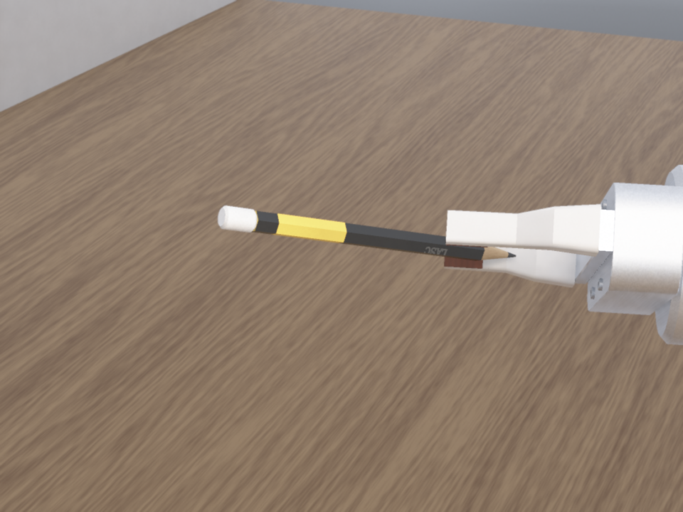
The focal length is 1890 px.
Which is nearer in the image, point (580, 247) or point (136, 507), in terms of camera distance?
point (580, 247)

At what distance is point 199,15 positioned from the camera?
5.238 metres

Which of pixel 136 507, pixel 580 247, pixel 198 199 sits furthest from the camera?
pixel 198 199

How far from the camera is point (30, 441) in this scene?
2.795 meters

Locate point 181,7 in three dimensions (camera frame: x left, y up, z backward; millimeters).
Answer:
(436, 675, -5128)

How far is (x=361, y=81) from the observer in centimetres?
465.7

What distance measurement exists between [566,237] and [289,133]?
11.699ft

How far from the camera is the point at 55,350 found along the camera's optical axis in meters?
3.106

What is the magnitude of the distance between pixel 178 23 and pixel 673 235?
14.774 ft

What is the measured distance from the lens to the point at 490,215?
714mm

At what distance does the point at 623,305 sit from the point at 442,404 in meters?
2.181

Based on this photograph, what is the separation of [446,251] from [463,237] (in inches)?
2.43

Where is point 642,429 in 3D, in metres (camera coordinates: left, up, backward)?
(-0.457, -0.263, -2.864)

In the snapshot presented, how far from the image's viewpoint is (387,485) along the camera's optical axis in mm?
2683

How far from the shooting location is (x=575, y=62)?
4.857 m

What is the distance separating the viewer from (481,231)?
0.714 meters

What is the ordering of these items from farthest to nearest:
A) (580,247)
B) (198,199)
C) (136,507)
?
(198,199)
(136,507)
(580,247)

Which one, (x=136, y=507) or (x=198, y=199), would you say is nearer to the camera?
(x=136, y=507)

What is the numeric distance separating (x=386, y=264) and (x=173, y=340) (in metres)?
0.515

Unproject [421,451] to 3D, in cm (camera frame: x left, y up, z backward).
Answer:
(-11.8, -28.8, -278.4)

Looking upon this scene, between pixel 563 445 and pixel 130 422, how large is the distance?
0.652m

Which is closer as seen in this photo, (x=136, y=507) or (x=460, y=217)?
(x=460, y=217)

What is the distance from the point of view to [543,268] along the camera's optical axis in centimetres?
80.7
